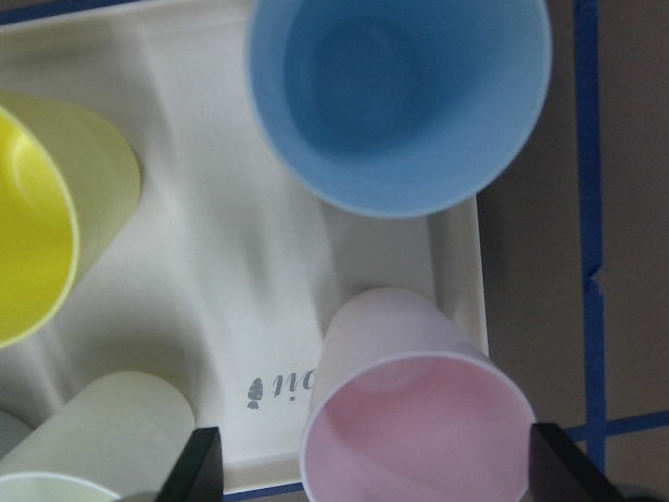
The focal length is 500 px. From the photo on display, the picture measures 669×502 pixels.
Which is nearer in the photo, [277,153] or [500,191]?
[277,153]

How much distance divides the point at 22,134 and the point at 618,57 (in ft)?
0.805

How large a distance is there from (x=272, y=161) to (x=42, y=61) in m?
0.097

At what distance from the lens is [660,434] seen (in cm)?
26.6

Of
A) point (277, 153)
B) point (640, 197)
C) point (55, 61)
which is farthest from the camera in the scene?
point (640, 197)

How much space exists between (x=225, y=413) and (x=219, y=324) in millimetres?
48

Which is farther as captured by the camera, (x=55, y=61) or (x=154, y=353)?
(x=154, y=353)

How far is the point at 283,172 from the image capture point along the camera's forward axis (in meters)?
0.213

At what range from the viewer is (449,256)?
0.228m

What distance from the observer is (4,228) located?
19.4 centimetres

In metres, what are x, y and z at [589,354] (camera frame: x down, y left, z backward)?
(0.051, -0.126, -0.250)

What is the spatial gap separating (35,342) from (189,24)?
0.517 ft

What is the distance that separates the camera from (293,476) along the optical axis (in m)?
0.257

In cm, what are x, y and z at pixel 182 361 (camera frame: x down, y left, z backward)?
(5.2, 7.2, -23.8)

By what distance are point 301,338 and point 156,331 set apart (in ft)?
0.219

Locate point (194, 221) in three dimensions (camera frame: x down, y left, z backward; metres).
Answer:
(-0.013, 0.060, -0.218)

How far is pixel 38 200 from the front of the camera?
0.210 metres

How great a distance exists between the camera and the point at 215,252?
0.731 feet

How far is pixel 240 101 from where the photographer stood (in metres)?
0.204

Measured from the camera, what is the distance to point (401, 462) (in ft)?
0.656

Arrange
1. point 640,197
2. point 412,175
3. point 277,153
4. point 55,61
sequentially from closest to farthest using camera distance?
point 277,153, point 412,175, point 55,61, point 640,197

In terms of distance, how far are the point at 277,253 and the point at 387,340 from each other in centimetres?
7.8

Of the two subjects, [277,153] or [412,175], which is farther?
[412,175]
